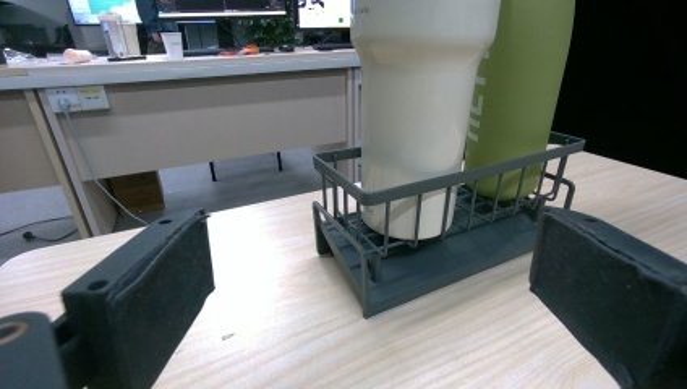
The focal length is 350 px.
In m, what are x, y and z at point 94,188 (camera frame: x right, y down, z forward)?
(-1.047, -0.025, 1.469)

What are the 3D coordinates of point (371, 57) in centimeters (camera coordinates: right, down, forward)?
(1.9, -9.1, 23.2)

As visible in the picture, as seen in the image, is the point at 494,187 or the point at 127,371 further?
the point at 494,187

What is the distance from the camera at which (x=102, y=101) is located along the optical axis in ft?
4.11

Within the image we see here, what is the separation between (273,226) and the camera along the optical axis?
393 millimetres

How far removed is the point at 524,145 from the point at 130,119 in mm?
1415

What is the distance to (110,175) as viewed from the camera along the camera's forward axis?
1.38 m

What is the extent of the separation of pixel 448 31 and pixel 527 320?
0.21 metres

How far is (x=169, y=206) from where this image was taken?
184.9 centimetres

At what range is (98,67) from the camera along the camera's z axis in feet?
3.97

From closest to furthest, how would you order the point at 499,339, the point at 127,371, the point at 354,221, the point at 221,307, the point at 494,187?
the point at 127,371, the point at 499,339, the point at 221,307, the point at 354,221, the point at 494,187

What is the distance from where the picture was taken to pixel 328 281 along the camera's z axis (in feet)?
1.00

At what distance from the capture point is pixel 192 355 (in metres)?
0.24

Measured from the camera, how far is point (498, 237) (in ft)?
1.08

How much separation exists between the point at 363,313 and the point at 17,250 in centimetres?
185.8

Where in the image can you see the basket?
[438, 235]

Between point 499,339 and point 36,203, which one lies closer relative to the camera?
point 499,339

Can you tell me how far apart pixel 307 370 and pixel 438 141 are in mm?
175
